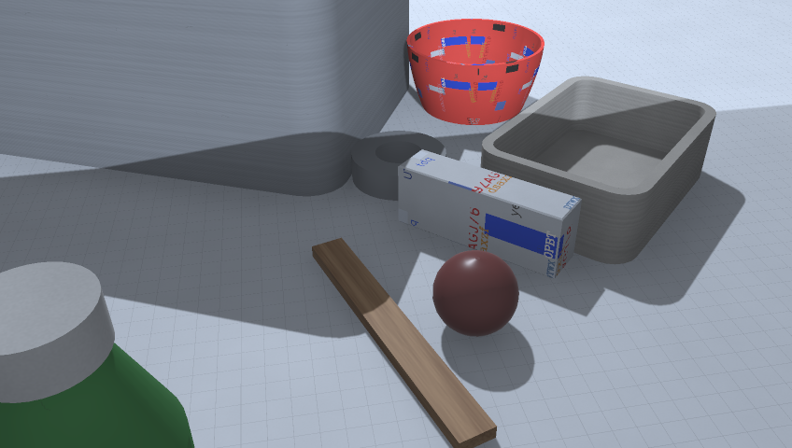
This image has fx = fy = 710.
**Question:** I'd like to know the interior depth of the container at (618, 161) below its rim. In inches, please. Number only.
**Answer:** 1.6

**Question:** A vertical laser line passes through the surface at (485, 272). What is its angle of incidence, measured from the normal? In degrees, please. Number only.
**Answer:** 24

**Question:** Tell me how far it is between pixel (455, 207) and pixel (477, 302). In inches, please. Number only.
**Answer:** 3.7

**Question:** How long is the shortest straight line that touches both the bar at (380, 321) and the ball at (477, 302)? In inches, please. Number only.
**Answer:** 0.5

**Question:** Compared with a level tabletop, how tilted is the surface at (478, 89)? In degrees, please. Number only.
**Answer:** 79

